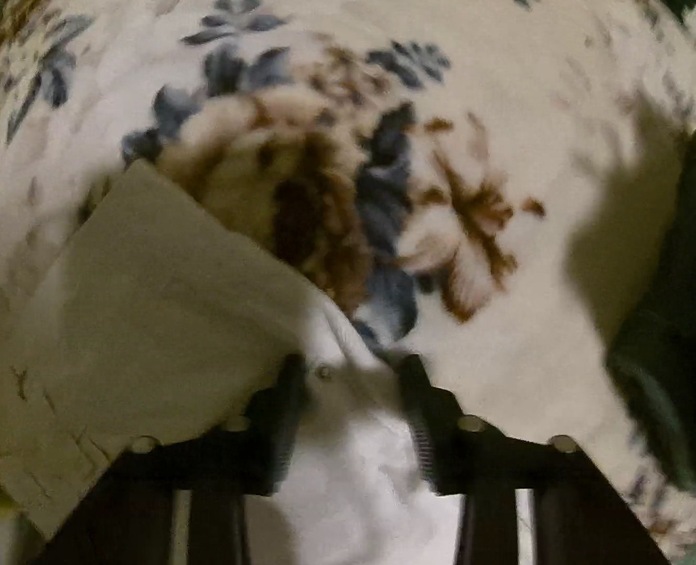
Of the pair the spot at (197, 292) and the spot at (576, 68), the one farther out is the spot at (576, 68).
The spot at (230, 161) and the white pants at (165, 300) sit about 2.5 inches from each other.
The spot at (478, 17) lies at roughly 5.2 inches from the camera.
